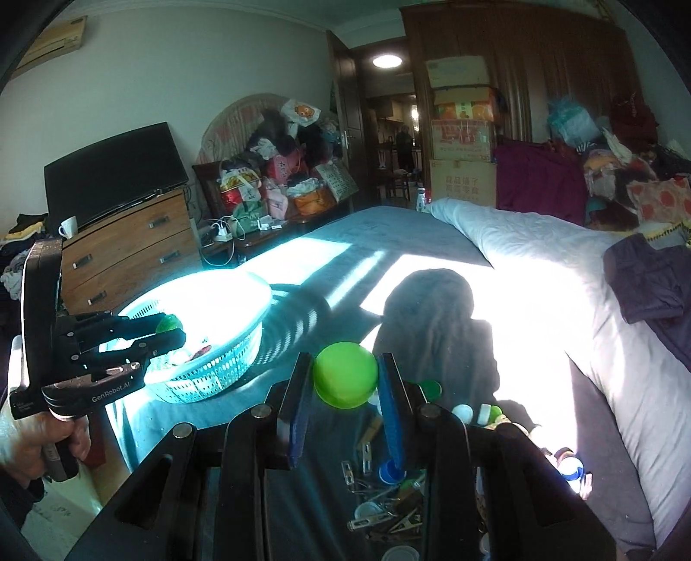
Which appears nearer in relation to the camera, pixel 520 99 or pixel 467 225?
pixel 467 225

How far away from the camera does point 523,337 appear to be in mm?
439

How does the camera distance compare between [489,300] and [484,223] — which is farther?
[484,223]

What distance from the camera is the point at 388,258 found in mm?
800

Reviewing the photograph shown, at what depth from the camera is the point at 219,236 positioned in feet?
4.574

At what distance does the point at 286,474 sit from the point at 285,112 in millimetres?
2155

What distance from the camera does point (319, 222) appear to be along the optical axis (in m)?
1.862

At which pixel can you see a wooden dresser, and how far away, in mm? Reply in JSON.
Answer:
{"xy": [129, 250], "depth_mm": 921}

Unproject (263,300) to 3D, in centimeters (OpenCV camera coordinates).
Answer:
(-13.6, 1.3, 43.6)

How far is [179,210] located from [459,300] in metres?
1.282

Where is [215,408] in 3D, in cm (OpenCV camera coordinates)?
(-20.2, 18.3, 35.4)

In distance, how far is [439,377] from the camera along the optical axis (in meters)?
0.391

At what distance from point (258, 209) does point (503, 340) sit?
158.8cm

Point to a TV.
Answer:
(112, 172)

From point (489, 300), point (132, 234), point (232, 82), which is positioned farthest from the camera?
point (232, 82)

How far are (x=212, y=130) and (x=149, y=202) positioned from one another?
0.839 metres

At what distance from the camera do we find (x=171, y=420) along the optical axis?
322 mm

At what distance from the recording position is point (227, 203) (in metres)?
1.500

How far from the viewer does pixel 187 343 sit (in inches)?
19.60
